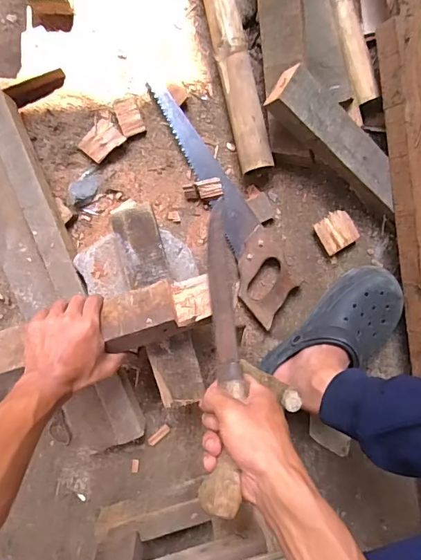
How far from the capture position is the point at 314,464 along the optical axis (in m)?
0.73

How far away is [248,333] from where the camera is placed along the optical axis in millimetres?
708

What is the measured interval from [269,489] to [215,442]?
66 mm

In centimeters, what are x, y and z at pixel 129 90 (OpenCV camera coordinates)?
(-12.7, -30.0, 68.1)

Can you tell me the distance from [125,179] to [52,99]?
0.16 metres

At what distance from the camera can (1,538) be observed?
685 mm

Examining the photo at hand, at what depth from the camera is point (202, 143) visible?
2.204ft

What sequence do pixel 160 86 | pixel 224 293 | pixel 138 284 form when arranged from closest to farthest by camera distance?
pixel 224 293 → pixel 138 284 → pixel 160 86

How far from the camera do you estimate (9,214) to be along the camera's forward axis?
61.9cm

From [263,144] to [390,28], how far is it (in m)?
0.23

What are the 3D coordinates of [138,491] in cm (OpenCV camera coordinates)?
(-11.8, 34.4, 70.1)

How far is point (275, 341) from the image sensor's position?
70.7 centimetres

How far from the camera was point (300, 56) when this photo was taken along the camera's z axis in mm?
613

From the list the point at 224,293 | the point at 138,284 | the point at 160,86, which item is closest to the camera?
the point at 224,293

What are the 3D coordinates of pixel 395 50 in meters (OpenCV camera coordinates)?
(0.256, -0.317, 0.596)

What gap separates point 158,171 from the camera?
69.0 cm

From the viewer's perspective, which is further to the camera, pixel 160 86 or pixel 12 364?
pixel 160 86

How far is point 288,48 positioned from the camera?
2.026 feet

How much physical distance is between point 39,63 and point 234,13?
0.29 meters

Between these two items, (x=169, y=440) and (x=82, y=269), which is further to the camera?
(x=169, y=440)

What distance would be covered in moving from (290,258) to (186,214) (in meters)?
0.18

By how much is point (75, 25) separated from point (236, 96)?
0.27m
